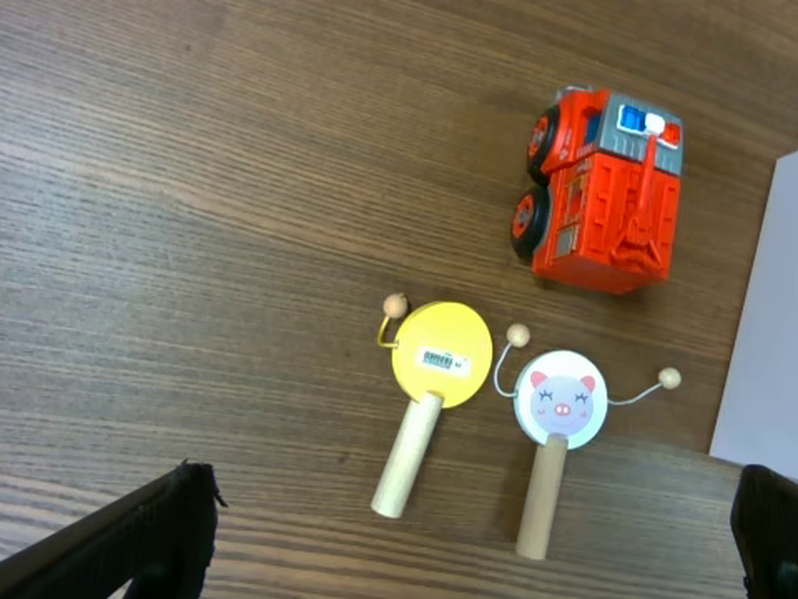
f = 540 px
Teleop question: on the wrist feed, do I drive up or down to aim at the red truck seen at (605, 192)?
Up.
Along the tool's pointing axis, how far past the tip is the red truck seen at (605, 192) in inches?
~6 inches.
I'm aiming for the red truck seen at (605, 192): left or right from here?
Right.
How far would the fingers have to move in a straight line to touch the pig drum seen at (561, 400) in inches?
~7 inches.
How long is a straight line from the fingertips to the small white sticker seen at (439, 356) in inches?
~6 inches.
